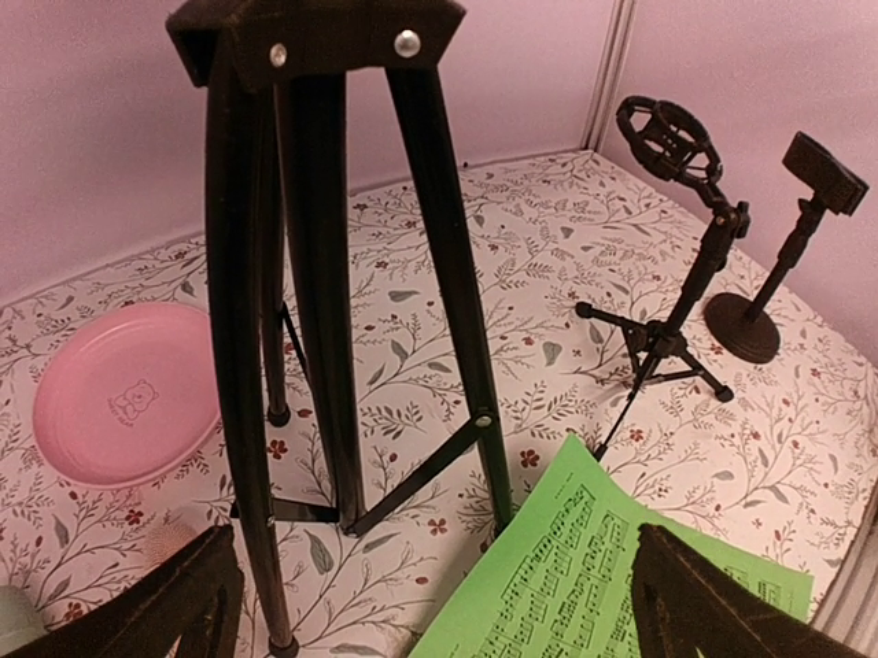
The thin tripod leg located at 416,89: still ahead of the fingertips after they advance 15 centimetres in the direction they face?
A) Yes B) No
B)
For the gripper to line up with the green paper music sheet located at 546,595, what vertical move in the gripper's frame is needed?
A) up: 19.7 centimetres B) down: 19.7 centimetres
B)
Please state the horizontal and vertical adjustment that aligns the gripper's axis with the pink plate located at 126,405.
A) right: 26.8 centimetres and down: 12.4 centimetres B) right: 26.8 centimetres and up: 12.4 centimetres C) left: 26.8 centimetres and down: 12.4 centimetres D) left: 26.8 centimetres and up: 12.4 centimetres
C)
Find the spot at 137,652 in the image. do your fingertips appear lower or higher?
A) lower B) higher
B)
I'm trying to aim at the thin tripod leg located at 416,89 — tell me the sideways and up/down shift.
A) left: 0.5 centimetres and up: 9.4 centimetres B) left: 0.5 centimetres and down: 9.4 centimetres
A)
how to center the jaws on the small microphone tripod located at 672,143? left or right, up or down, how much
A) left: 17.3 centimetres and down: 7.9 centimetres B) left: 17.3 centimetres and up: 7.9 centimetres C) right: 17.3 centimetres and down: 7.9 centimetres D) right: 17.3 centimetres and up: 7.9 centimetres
D)
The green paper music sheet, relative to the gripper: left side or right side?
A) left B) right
B)
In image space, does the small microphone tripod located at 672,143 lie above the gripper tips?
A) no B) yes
B)
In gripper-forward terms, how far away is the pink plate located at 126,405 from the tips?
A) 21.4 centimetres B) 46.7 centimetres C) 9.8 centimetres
A)
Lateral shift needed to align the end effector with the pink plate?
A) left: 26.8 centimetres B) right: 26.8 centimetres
A)
